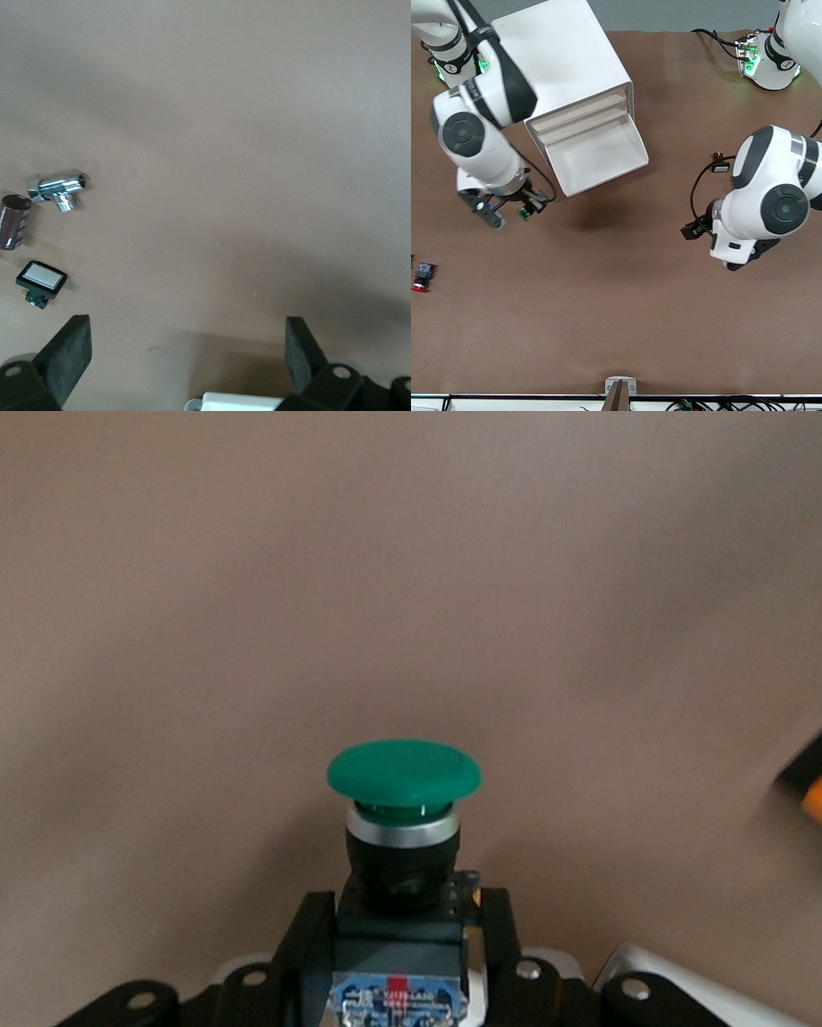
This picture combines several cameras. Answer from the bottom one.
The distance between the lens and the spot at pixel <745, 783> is 352 millimeters.
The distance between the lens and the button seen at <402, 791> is 146 millimeters.
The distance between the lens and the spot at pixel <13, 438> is 334 millimeters.
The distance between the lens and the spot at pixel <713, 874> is 367 millimeters.
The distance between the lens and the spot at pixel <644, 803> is 359 millimeters.
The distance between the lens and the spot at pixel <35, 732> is 372 millimeters.
